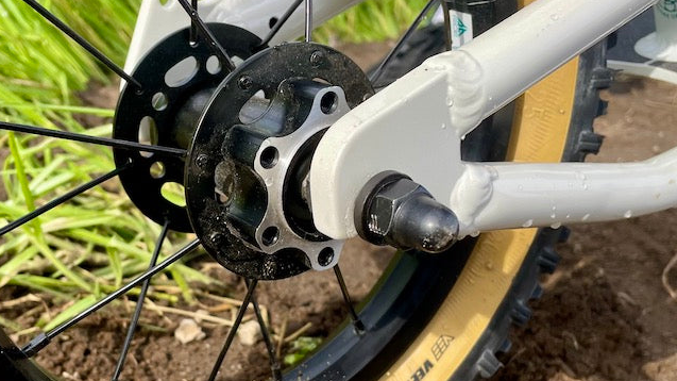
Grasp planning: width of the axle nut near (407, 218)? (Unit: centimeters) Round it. Looks like 2 cm.
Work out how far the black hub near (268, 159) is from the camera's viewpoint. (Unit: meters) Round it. Roughly 0.41 m from the viewpoint.
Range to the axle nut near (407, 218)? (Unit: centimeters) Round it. Looks like 40 cm.
